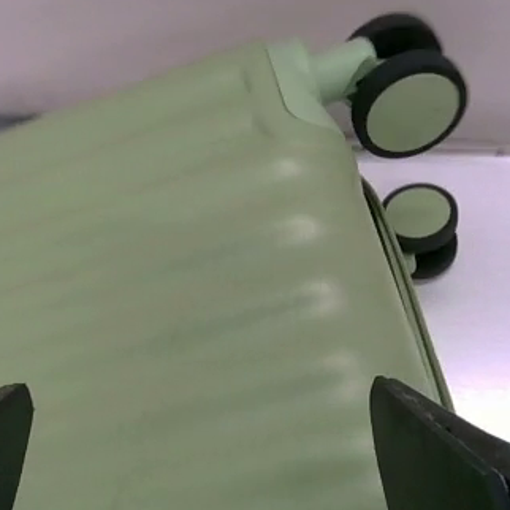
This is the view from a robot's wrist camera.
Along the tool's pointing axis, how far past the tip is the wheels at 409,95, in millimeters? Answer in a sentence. The forward offset of the wheels at 409,95 from the gripper's fingertips along the gripper's axis is 218 mm.
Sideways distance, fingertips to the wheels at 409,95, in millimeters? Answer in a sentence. The off-center distance of the wheels at 409,95 from the gripper centerline is 105 mm to the right.
